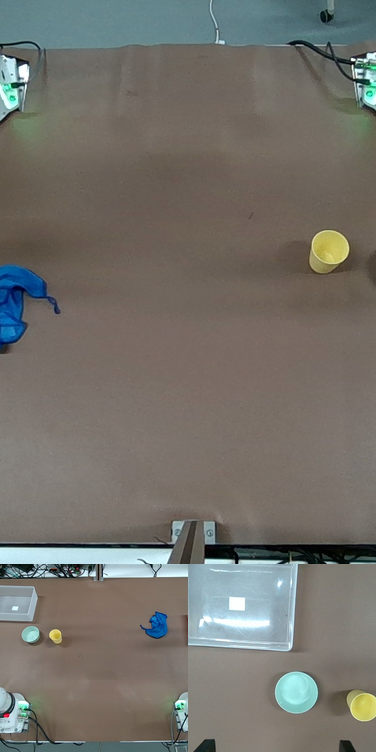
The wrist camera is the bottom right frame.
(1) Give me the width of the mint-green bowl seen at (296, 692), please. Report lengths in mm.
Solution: 126 mm
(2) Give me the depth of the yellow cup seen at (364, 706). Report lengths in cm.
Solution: 60.8 cm
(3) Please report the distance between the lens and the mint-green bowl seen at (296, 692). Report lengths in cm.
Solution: 63.3 cm
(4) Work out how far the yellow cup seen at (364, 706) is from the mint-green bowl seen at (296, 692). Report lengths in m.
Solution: 0.201 m
